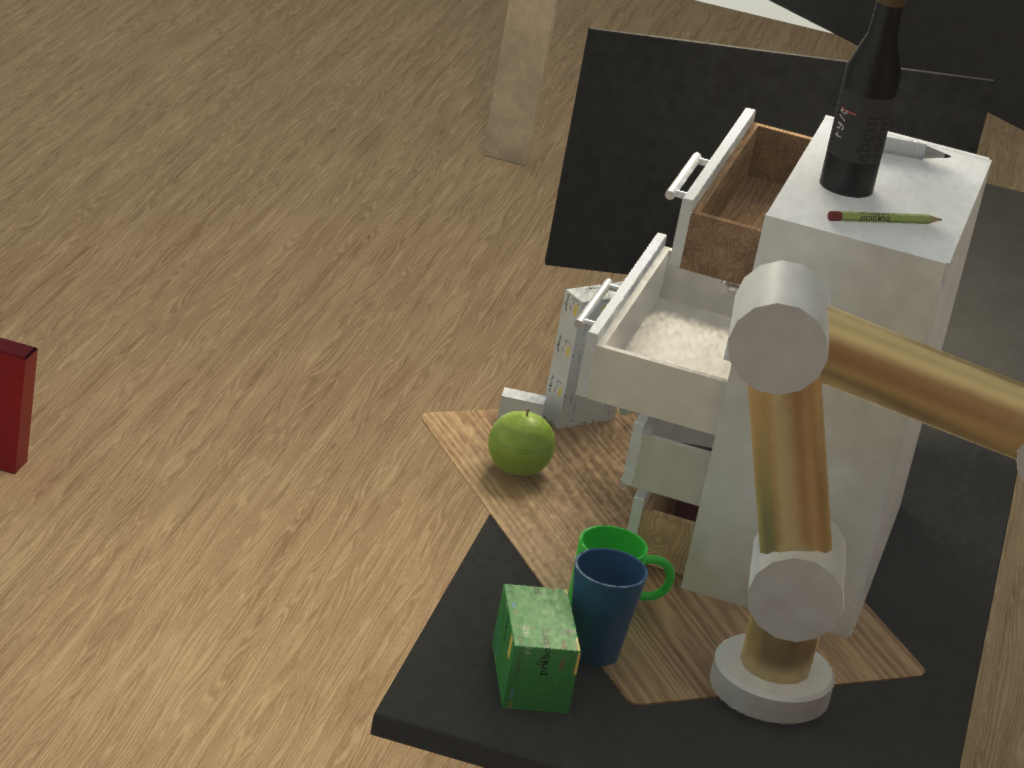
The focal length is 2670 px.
Query: Depth estimate for the box at (535, 649), please.
A. 4.6 feet B. 17.2 feet C. 8.9 feet
Result: C
Query: what is distance of the pencil at (881, 217) to the camera
A. 1.1 feet B. 4.6 feet C. 2.3 feet D. 9.3 feet
Result: D
Query: between the marker at (911, 149) and the surface at (274, 601) which is further from camera
A. the marker at (911, 149) B. the surface at (274, 601)
Result: B
Query: Now determine: the surface at (235, 546) or the surface at (859, 572), which is farther from the camera?
A. the surface at (859, 572) B. the surface at (235, 546)
Result: B
Query: what depth is the cup at (605, 601) at
A. 1.0 feet B. 9.2 feet C. 4.4 feet D. 2.1 feet
Result: B
Query: Could you estimate how far the surface at (909, 463) is from the camera?
A. 3.3 feet B. 10.5 feet C. 5.9 feet D. 1.8 feet
Result: B
